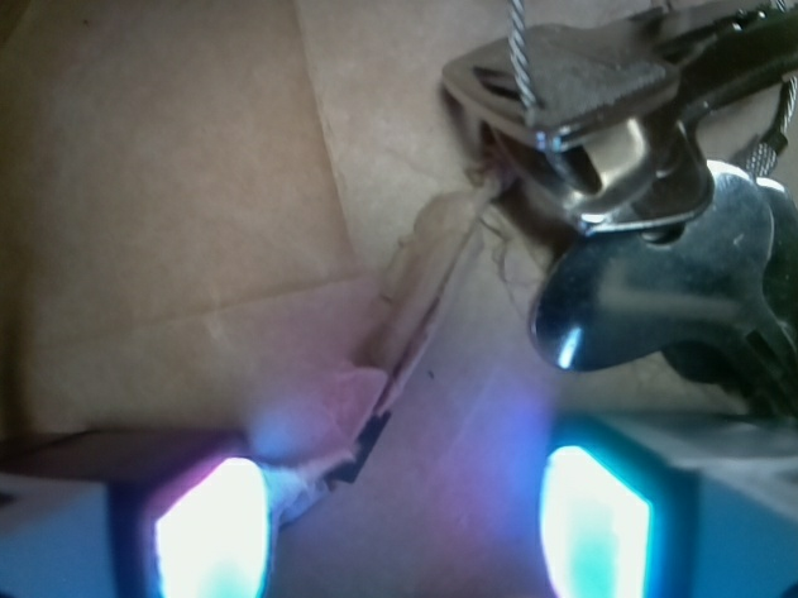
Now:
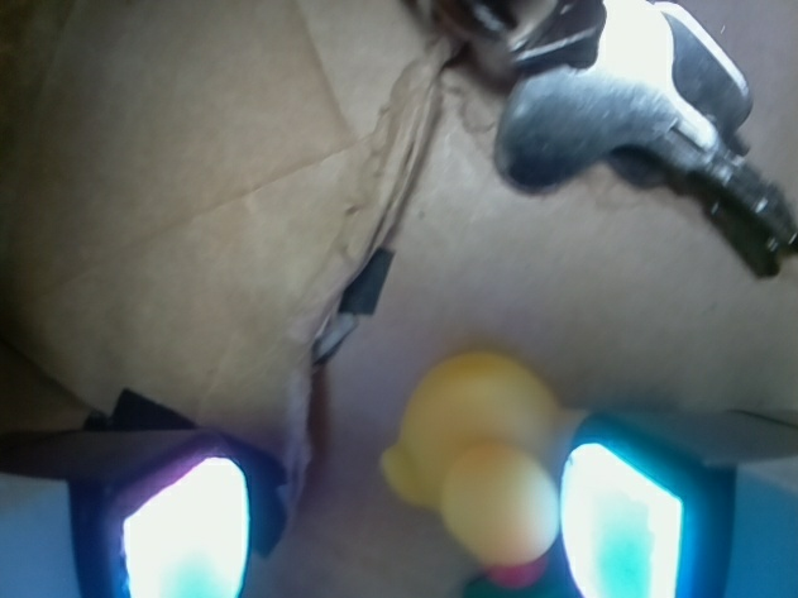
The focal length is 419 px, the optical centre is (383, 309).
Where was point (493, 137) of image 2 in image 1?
[533, 295]
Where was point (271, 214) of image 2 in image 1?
[238, 342]
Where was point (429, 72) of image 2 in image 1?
[471, 212]
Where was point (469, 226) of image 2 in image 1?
[488, 397]
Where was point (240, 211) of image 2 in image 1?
[198, 331]
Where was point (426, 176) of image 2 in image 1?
[445, 328]
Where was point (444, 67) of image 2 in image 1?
[487, 204]
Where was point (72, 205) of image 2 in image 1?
out of view
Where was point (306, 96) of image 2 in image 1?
[305, 201]
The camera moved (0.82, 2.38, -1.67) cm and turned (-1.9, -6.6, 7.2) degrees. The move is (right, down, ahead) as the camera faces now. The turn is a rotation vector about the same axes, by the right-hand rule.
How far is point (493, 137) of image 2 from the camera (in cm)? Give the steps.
Match in image 1: (533, 295)
Lens distortion: small
Without the rotation = (533, 295) rotated by (1.9, 6.6, -7.2) degrees = (586, 257)
Parallax in y = 257 − 137 = 120 px
Pixels from centre = 257 − 309 = -52 px
Depth = (focal length × move down − pixels from centre × move ahead) / parallax = (419 × 2.38 − (-52) × (-1.67)) / 120 = (997.22 − 86.84) / 120 = 910.38 / 120 = 7.6 cm
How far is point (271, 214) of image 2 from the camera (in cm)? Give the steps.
Match in image 1: (238, 342)
Lens distortion: small
Without the rotation = (238, 342) rotated by (1.9, 6.6, -7.2) degrees = (295, 342)
Parallax in y = 342 − 214 = 128 px
Pixels from centre = 342 − 309 = 33 px
Depth = (focal length × move down − pixels from centre × move ahead) / parallax = (419 × 2.38 − 33 × (-1.67)) / 128 = (997.22 − (-55.11)) / 128 = 1052.33 / 128 = 8.2 cm
